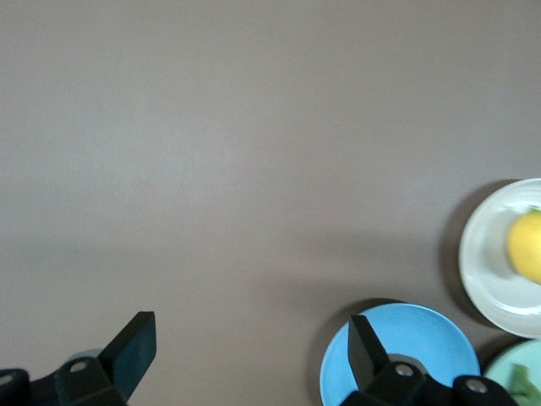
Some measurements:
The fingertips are 26.6 cm off the table.
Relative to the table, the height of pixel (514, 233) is 1.9 cm.
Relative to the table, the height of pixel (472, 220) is 1.5 cm.
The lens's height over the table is 42.9 cm.
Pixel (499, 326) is 2.0 cm above the table.
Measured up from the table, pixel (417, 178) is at 0.0 cm.
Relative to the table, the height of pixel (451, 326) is 2.1 cm.
